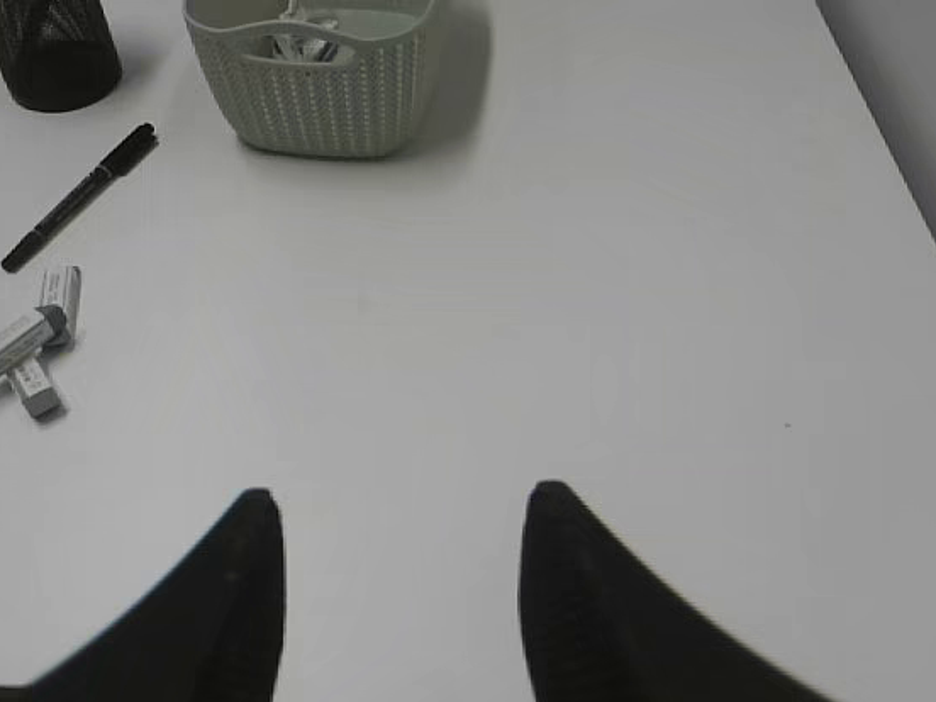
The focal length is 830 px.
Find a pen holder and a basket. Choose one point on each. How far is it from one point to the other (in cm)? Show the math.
Pen holder: pixel (51, 46), depth ≈ 54.3 cm
Basket: pixel (356, 105), depth ≈ 49.0 cm
Difference in the image plane ≈ 20.8 cm
Depth difference = 54.3 − 49.0 = 5.3 cm
Straight-line distance = √(difference in the image plane² + depth difference²) = √(20.8² + 5.3²) = 21.5 cm
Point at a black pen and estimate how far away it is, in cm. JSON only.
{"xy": [138, 143], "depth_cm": 54.1}
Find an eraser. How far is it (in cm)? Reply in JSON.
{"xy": [29, 380], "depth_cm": 41.9}
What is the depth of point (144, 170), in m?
0.53
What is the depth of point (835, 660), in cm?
33.7
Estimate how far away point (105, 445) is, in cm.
40.7
